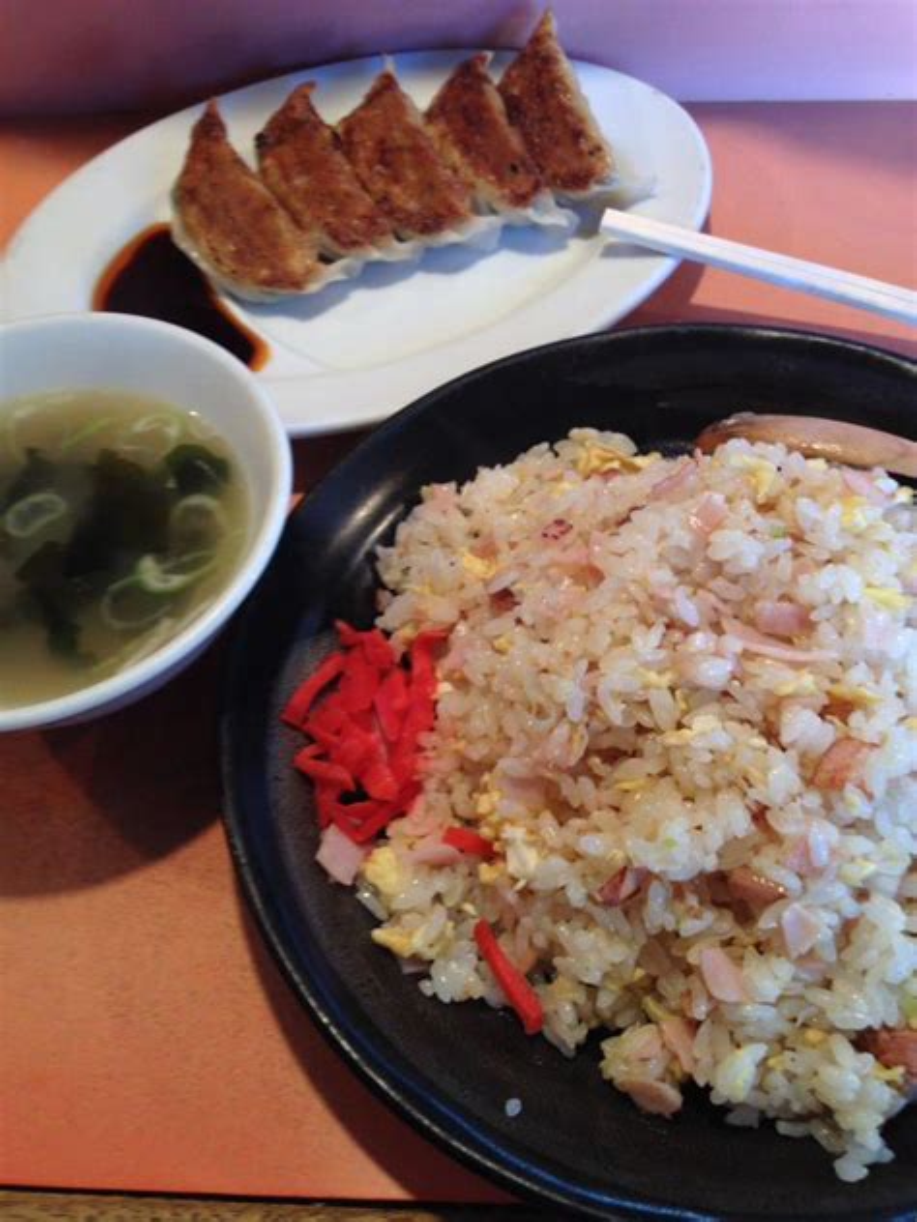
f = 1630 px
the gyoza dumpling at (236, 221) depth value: 54.9 cm
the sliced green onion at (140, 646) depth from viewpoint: 41.5 cm
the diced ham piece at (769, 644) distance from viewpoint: 39.7 cm
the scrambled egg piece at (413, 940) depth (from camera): 39.4 cm
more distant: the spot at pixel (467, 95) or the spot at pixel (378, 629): the spot at pixel (467, 95)
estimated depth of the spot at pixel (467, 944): 40.0 cm
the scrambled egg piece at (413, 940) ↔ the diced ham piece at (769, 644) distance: 11.2 cm
